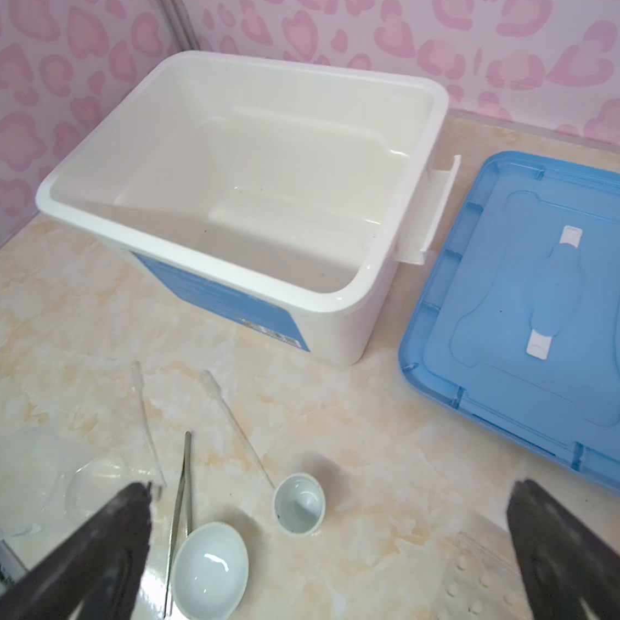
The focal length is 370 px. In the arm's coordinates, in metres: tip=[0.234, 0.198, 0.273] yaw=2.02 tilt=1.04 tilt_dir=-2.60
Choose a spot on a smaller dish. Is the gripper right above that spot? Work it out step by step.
Smaller dish: pixel (212, 566)
Where the gripper would land: (376, 528)
Offset right in the image ≈ -0.142 m
Offset up in the image ≈ -0.025 m
Image right, in the arm's axes = (cos(yaw), sin(yaw)) = (cos(2.02), sin(2.02)) = (-0.434, 0.901)
Image up, in the arm's axes = (-sin(yaw), cos(yaw)) = (-0.901, -0.434)
Move = offset right × image right + offset up × image up = -0.142 × (-0.434, 0.901) + (-0.025) × (-0.901, -0.434) = (0.084, -0.117) m
New position = tip + move = (0.234, 0.198) + (0.084, -0.117) = (0.318, 0.081) m
Length of the move = √(0.084² + (-0.117)²) = 0.144 m
Lined up (within 0.02 m)? 0.144 ≥ 0.02, so no
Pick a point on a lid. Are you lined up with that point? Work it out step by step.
Lid: pixel (552, 342)
Where the gripper would land: (376, 528)
Offset right in the image ≈ 0.186 m
Offset up in the image ≈ 0.146 m
Image right, in the arm's axes = (cos(yaw), sin(yaw)) = (cos(2.02), sin(2.02)) = (-0.434, 0.901)
Image up, in the arm's axes = (-sin(yaw), cos(yaw)) = (-0.901, -0.434)
Move = offset right × image right + offset up × image up = 0.186 × (-0.434, 0.901) + 0.146 × (-0.901, -0.434) = (-0.212, 0.104) m
New position = tip + move = (0.234, 0.198) + (-0.212, 0.104) = (0.022, 0.302) m
Length of the move = √((-0.212)² + 0.104²) = 0.236 m
Lined up (within 0.02 m)? 0.236 ≥ 0.02, so no
